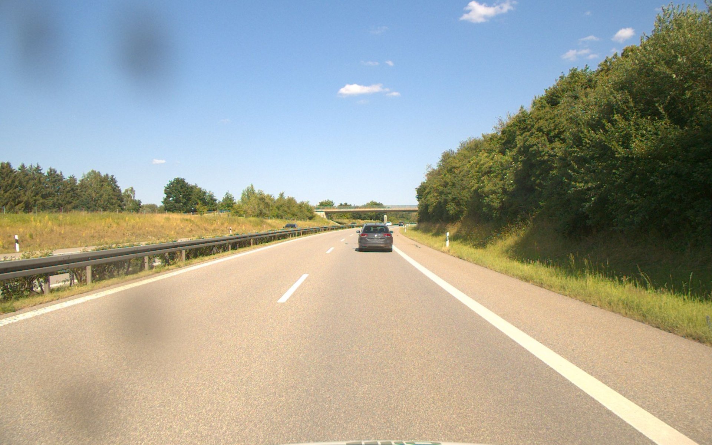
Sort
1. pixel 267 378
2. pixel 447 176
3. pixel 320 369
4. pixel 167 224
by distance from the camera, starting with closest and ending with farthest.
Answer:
pixel 267 378
pixel 320 369
pixel 447 176
pixel 167 224

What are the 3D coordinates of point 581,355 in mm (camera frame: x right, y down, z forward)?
(2589, 1530, 7057)

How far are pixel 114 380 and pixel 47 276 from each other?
7891mm

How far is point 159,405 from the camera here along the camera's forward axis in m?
4.99

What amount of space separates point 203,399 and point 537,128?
97.1 ft

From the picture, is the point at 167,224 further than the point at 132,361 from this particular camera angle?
Yes

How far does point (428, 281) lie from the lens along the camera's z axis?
15584 millimetres

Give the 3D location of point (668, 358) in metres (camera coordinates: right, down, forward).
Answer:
(3.57, 1.55, 6.99)

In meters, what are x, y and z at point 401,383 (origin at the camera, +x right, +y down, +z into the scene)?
(0.38, 1.50, 5.71)

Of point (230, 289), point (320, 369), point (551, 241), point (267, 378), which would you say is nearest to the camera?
point (267, 378)

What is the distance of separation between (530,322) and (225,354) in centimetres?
493

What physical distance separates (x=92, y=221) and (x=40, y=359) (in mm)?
57643

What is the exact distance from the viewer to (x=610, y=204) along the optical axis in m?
20.0

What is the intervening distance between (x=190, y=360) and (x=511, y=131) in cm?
4069

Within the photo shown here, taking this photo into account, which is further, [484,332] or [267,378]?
[484,332]

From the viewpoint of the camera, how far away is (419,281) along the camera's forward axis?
15.6 metres

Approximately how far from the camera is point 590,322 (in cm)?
951

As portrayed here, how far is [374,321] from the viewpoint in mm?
9243

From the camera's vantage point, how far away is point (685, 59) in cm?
1559

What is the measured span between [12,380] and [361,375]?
329 centimetres

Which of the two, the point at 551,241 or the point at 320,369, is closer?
the point at 320,369

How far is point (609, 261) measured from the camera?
67.0 feet

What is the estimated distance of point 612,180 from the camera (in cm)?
1828
